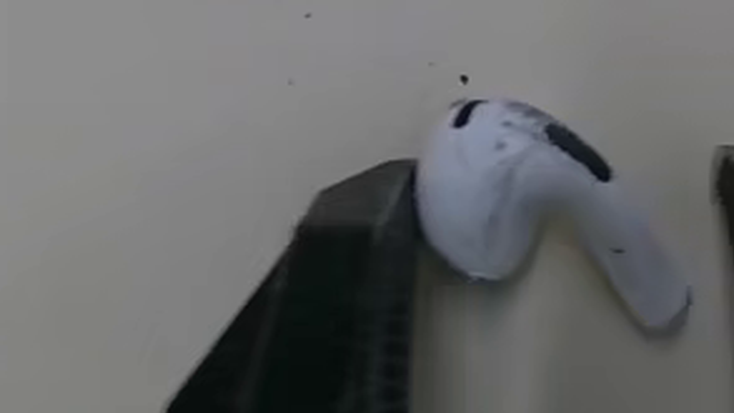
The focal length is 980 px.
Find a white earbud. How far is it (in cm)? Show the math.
Pixel: (502, 166)
Endpoints: (418, 166), (658, 239)
Size in the image = sqrt((658 - 418)^2 + (239 - 166)^2) = 251 px
True size ≈ 2.5 cm
Distance = focal length * true size / size in the image = 980 * 2.5 / 251 = 9.8 cm
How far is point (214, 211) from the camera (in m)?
0.105
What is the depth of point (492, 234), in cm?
9.1
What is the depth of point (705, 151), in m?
0.105
